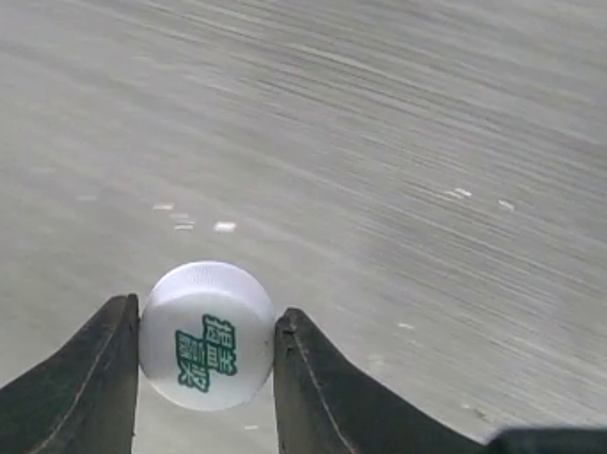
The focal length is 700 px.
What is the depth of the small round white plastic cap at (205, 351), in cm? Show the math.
Real size ~ 3.0 cm
Opposite edges: (201, 410), (211, 263)
Size in pixels = sqrt((211 - 201)**2 + (410 - 263)**2) = 147 px
Depth = focal length * real size / size in pixels = 700 * 3.0 / 147 = 14.3 cm
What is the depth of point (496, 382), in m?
0.288
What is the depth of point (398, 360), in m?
0.303
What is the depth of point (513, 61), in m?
0.283
